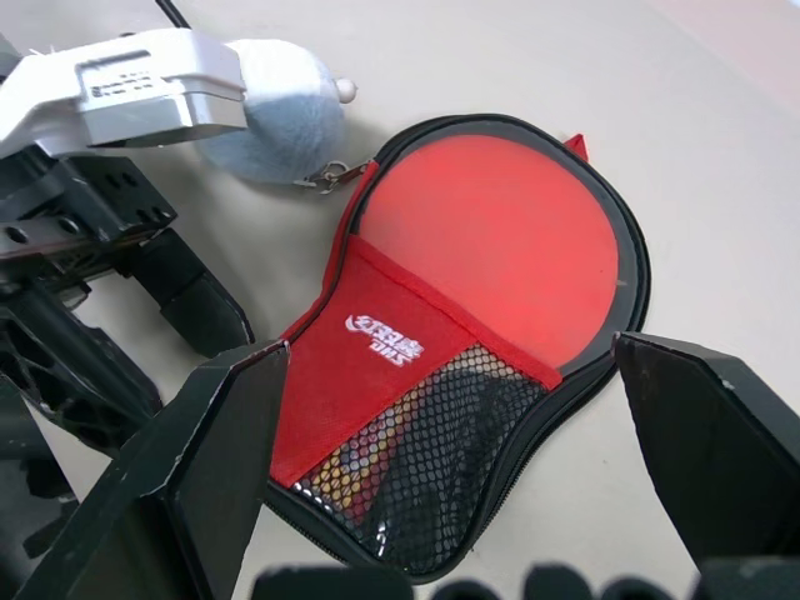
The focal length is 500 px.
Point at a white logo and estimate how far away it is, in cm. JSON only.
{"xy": [390, 343], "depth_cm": 24.7}
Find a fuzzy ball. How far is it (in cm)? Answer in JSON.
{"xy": [293, 136], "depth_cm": 24.2}
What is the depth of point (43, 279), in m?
0.155
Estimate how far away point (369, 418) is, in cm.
22.6
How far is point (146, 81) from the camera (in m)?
0.138
